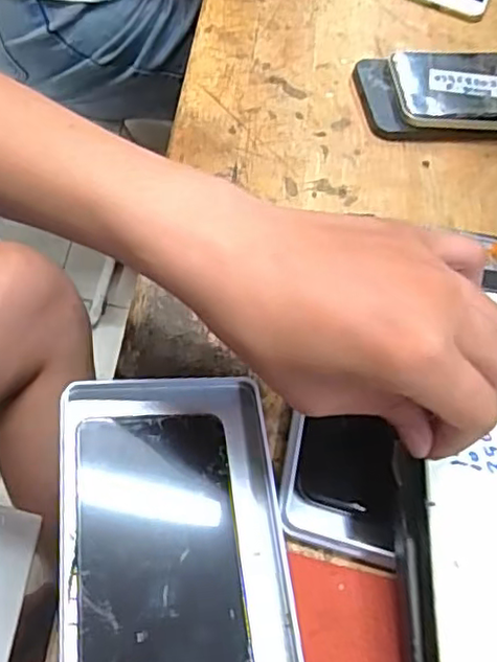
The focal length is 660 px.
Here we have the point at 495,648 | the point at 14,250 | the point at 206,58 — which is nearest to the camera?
the point at 495,648

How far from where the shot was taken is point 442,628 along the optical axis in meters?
0.293

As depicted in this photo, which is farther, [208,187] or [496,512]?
[496,512]

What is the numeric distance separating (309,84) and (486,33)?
165 mm

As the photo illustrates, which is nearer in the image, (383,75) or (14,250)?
(383,75)

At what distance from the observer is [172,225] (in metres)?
0.251

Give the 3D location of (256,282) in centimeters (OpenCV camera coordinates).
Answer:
(0.2, -1.9, 24.9)

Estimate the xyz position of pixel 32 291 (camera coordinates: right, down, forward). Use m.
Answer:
(-0.192, -0.036, 0.560)

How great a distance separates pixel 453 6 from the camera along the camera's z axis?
53.9 cm

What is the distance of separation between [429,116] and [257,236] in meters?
0.268

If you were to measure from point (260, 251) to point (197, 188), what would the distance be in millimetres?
40

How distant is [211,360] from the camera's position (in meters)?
0.362

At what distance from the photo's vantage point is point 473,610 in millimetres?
301

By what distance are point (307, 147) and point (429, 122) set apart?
0.088 meters

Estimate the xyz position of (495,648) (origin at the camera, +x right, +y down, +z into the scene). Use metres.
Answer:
(0.099, 0.130, 0.298)

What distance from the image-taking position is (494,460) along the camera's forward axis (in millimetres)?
329

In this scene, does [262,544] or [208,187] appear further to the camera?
[262,544]

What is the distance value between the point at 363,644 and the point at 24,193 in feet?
0.812

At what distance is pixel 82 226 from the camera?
259 millimetres

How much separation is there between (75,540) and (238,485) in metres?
0.080

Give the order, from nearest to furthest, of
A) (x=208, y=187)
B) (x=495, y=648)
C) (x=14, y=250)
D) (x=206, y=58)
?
(x=208, y=187)
(x=495, y=648)
(x=206, y=58)
(x=14, y=250)

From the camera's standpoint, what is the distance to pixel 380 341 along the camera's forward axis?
24.1 centimetres

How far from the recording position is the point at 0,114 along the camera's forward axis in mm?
256
